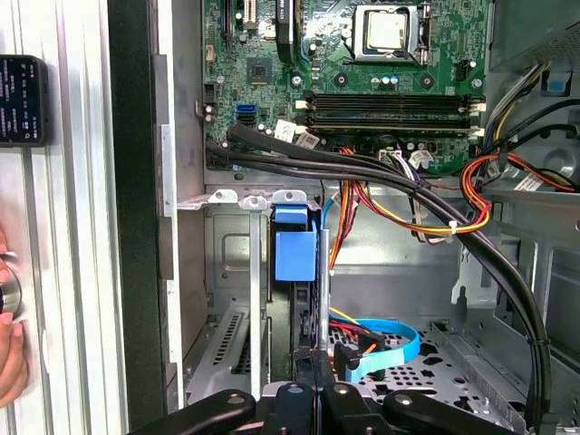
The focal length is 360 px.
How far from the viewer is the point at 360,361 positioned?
160mm

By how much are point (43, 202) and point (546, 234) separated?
1.389 ft

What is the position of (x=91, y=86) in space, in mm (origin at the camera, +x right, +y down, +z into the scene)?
(-185, -126, 330)

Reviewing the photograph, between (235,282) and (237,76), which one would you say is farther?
(235,282)

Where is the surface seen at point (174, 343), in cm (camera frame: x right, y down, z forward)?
(-5.9, 6.2, 18.3)

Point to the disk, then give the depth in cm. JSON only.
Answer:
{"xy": [294, 263], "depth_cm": 18.7}

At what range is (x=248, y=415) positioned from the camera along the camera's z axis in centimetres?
9.6

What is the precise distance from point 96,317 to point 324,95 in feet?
1.009

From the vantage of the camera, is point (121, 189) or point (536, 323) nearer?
point (121, 189)

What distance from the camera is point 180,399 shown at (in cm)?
18.8

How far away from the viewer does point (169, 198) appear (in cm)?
17.4

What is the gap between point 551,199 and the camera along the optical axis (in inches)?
8.87

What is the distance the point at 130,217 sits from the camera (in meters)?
0.168

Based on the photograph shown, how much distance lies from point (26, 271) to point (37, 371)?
10.4cm

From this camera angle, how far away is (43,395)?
1.199 feet

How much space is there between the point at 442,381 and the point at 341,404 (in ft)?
0.651

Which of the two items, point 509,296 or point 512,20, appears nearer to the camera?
point 509,296

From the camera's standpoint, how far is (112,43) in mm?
159
